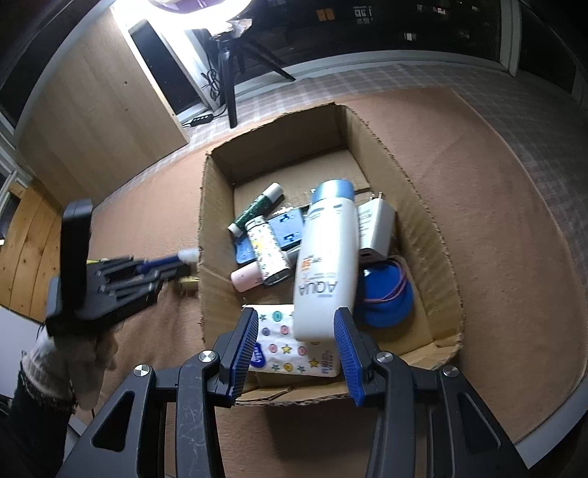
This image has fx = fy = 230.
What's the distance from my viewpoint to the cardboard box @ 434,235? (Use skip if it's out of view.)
Approximately 13.1 centimetres.

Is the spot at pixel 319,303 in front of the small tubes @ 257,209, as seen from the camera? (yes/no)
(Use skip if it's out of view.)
Yes

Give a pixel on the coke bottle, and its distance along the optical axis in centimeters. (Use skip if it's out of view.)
skip

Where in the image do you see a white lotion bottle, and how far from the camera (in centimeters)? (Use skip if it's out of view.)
326,257, 15.1 centimetres

